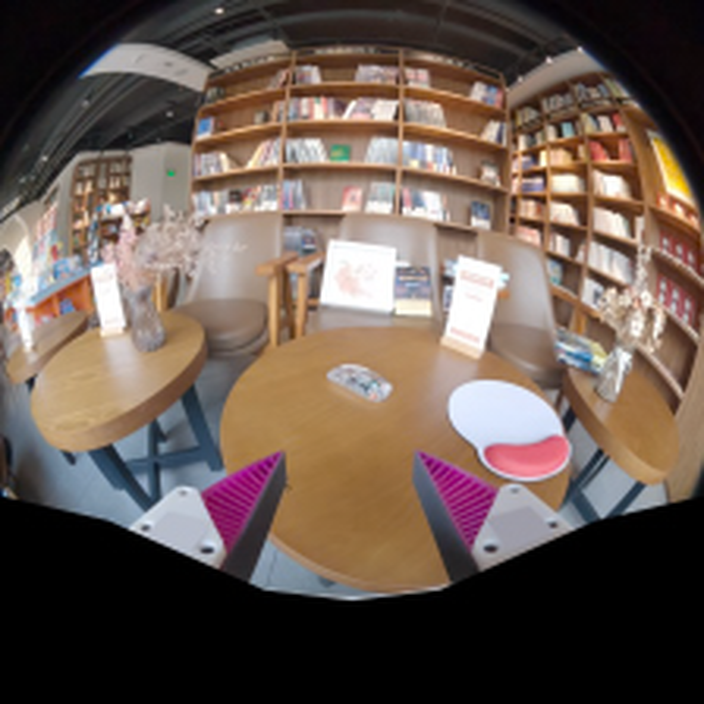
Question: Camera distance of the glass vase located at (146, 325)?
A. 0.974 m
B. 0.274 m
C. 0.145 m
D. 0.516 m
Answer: D

